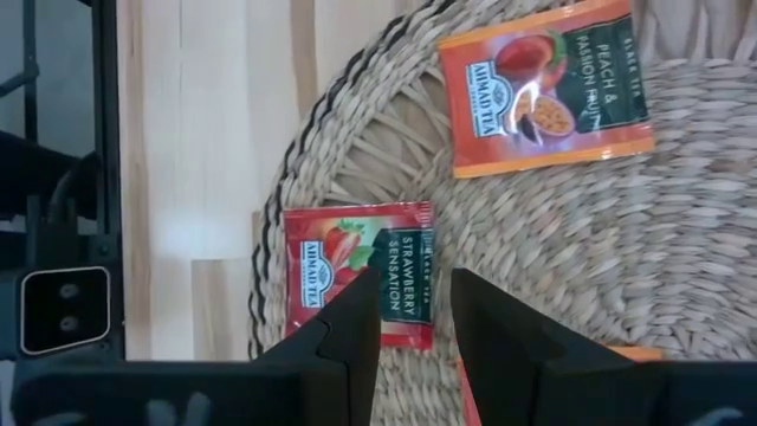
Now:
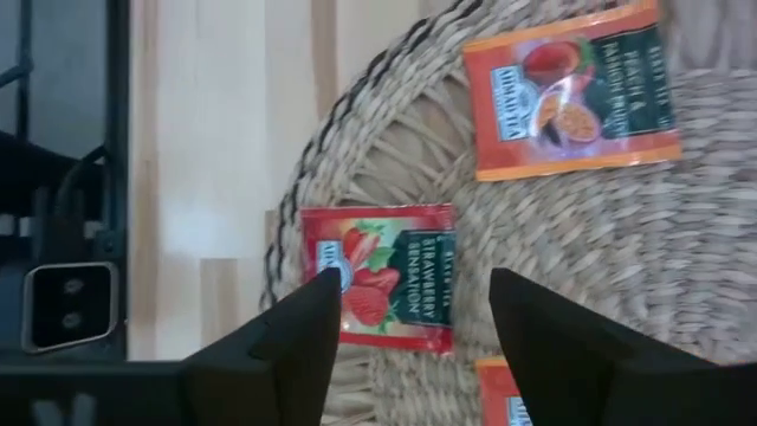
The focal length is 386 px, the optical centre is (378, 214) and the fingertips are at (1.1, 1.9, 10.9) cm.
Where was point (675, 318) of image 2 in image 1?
[653, 311]
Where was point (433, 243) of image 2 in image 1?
[411, 241]
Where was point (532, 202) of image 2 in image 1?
[510, 198]
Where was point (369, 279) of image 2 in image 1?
[350, 278]
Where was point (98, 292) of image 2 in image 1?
[95, 296]
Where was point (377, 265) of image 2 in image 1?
[358, 264]
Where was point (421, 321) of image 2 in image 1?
[403, 318]
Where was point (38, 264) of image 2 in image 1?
[33, 269]
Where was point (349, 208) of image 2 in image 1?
[330, 208]
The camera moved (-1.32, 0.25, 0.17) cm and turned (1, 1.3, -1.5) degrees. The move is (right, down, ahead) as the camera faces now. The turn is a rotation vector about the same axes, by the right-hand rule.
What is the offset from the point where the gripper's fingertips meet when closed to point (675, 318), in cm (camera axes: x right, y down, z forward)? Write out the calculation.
Same point in image 1: (653, 311)
Lens distortion: small
Corrected for the turn = (653, 311) rotated by (-1, -1.3, 1.5) degrees = (639, 324)
Parallax in x = 639 - 675 = -36 px
Pixels from centre = 639 - 378 = 261 px
Depth = (focal length * move right - pixels from centre * move ahead) / parallax = (386 * (-1.32) - 261 * 0.17) / (-36) = (-509.52 - 44.37) / (-36) = -553.89 / (-36) = 15.4 cm
Right of the camera ≈ 12.0 cm
Down from the camera ≈ 4.2 cm
Offset = (right, down, depth) - fingertips = (12.0, 4.2, 15.4) - (1.1, 1.9, 10.9) = (10.9, 2.3, 4.5) cm
If I closed now, would that point be between the fingertips? no
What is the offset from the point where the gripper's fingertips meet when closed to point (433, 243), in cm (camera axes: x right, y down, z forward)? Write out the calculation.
Same point in image 1: (411, 241)
Lens distortion: small
Corrected for the turn = (411, 241) rotated by (-1, -1.3, 1.5) degrees = (401, 248)
Parallax in x = 401 - 433 = -32 px
Pixels from centre = 401 - 378 = 23 px
Depth = (focal length * move right - pixels from centre * move ahead) / parallax = (386 * (-1.32) - 23 * 0.17) / (-32) = (-509.52 - 3.91) / (-32) = -513.43 / (-32) = 16.0 cm
Right of the camera = (x - centre x) * depth / focal length = (433 - 378) * 16.0 / 386 = 2.3 cm
Down from the camera = (y - centre y) * depth / focal length = (243 - 214) * 16.0 / 386 = 1.2 cm
Offset = (right, down, depth) - fingertips = (2.3, 1.2, 16.0) - (1.1, 1.9, 10.9) = (1.2, -0.7, 5.1) cm
If I closed now, would that point be between the fingertips? no
